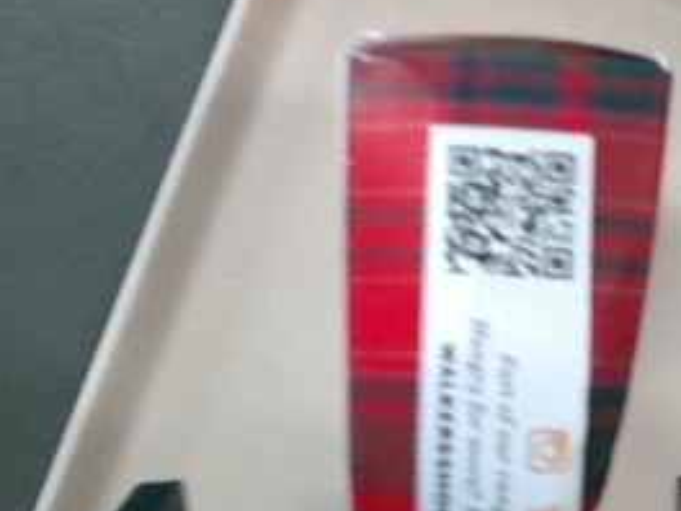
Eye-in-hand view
Is the spot at pixel column 63, row 352 nearer to the point the photo was taken from than the spot at pixel column 594, row 181?
no
Which is closest to the camera between the spot at pixel column 468, row 432 and the spot at pixel column 223, row 78?
spot at pixel column 468, row 432
Guess how far the spot at pixel column 58, row 259 is from the lens. Give it in mm.
230
